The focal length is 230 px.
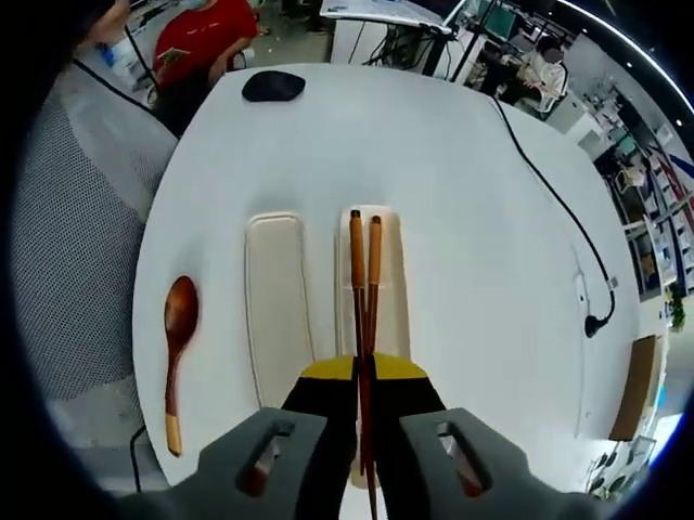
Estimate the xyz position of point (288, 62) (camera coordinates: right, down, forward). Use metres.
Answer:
(-0.683, -1.914, 1.608)

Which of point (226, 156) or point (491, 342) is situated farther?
point (226, 156)

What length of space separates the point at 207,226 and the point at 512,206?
364 mm

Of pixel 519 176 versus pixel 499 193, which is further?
pixel 519 176

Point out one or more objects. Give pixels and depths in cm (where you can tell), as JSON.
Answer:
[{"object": "tabletop", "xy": [477, 249], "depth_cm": 22.1}, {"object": "black cable", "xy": [561, 203]}, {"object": "chopsticks", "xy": [358, 263]}]

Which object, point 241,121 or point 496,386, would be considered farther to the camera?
point 241,121

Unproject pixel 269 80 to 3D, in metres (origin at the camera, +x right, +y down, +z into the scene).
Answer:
(-0.129, -0.254, 0.246)

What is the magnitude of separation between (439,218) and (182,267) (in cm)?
26.1

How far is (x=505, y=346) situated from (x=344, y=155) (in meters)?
0.270

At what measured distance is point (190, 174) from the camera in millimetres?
205

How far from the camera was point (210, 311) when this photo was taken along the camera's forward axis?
0.162 m

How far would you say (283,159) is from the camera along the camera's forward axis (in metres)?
0.226

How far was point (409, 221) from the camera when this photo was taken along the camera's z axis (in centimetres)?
21.9

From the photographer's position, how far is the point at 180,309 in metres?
0.145

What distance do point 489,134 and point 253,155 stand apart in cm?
37.3

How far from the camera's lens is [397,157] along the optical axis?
24.9cm

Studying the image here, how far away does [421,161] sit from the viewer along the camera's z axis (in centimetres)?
25.3

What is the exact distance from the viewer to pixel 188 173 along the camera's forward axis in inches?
8.07
